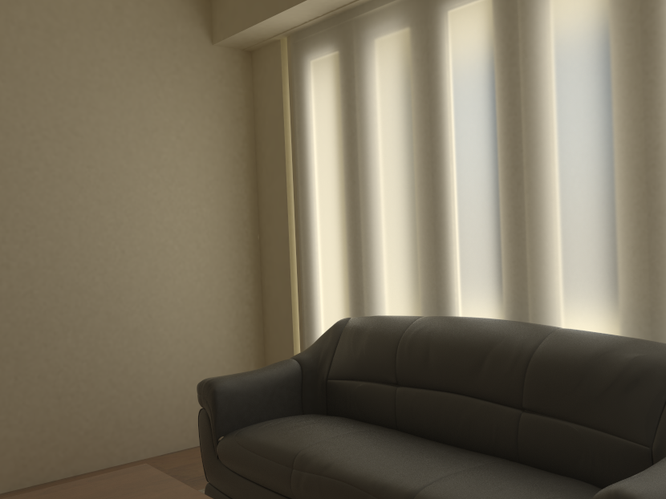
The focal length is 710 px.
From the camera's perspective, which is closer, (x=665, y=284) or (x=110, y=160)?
(x=665, y=284)

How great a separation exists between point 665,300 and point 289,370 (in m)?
1.80

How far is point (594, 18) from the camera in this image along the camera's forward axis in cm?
289

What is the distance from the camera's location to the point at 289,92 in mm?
4531

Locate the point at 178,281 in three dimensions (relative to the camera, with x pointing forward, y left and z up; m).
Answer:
(4.48, 0.98, -0.20)

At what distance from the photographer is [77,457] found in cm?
406

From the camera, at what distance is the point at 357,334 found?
11.7 ft

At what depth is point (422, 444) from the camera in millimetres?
2865

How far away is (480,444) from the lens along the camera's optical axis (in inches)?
112

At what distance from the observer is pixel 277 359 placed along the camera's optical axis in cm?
477

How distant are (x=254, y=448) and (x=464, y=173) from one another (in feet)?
5.27

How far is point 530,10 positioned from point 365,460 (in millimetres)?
2020

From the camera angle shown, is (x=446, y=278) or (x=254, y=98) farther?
(x=254, y=98)

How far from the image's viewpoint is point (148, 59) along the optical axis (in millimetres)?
4371

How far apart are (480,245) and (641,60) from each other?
1.06 m

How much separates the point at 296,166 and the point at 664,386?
2661 millimetres

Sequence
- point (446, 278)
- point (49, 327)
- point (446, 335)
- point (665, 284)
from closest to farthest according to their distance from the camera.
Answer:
point (665, 284)
point (446, 335)
point (446, 278)
point (49, 327)

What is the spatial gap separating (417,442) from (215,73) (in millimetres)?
2856

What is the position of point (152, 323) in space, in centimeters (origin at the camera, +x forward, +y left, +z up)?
(436, 112, -46)

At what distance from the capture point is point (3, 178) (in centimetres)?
383

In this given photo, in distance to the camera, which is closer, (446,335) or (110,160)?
(446,335)

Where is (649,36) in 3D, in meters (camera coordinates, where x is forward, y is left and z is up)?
(2.72, -1.19, 0.80)

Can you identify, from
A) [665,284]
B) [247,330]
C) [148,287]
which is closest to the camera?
[665,284]
